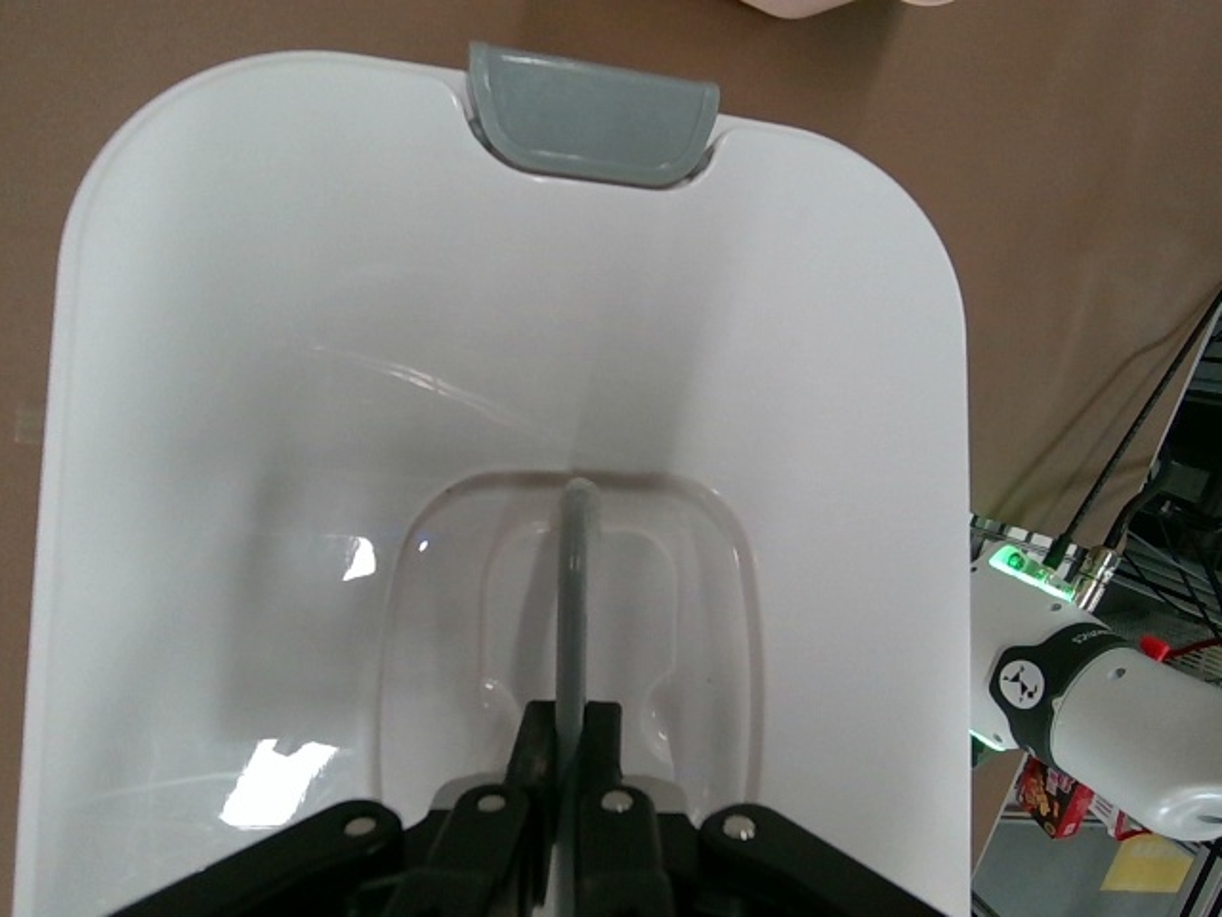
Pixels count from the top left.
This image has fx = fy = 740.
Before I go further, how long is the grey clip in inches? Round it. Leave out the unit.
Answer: 2
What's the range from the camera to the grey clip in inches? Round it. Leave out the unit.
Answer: 7
